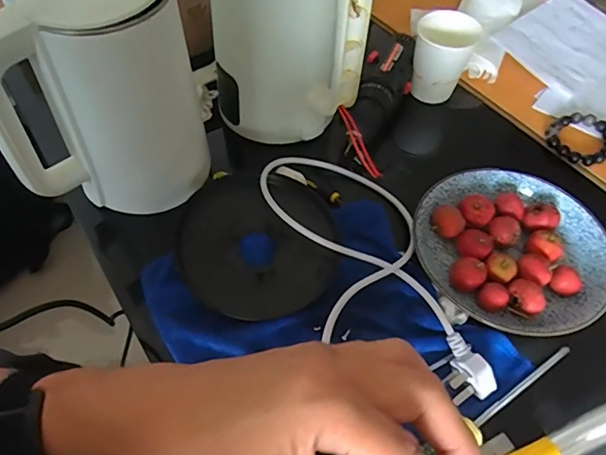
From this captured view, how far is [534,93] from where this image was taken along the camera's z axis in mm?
615

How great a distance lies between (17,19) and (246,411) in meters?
0.31

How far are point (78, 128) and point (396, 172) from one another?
1.398 ft

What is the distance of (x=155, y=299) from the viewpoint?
0.44 meters

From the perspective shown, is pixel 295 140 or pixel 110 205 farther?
pixel 295 140

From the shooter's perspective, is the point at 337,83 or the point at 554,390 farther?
the point at 554,390

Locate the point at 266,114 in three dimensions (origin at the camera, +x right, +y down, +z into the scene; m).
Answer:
(-0.042, -0.128, 0.546)

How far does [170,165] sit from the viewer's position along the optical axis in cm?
46.3

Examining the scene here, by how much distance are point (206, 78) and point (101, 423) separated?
507 millimetres

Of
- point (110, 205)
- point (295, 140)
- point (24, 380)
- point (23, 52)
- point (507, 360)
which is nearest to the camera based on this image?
point (24, 380)

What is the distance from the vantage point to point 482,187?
509 mm

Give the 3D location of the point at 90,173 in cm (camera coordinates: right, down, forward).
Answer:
(-20.9, -5.3, 46.0)

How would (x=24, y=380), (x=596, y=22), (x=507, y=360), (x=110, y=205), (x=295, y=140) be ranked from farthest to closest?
(x=596, y=22) → (x=295, y=140) → (x=110, y=205) → (x=507, y=360) → (x=24, y=380)

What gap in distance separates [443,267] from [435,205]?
0.07 meters

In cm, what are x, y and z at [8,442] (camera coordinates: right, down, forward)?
(-13.1, 9.6, 20.4)

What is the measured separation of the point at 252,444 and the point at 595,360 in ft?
1.53

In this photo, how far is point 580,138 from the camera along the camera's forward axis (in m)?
0.57

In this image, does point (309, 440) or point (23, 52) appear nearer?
point (309, 440)

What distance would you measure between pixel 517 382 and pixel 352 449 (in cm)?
27.9

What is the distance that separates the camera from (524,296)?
16.96 inches

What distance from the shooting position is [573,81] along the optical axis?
24.21 inches

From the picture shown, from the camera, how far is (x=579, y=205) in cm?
48.5

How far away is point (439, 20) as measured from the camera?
568mm
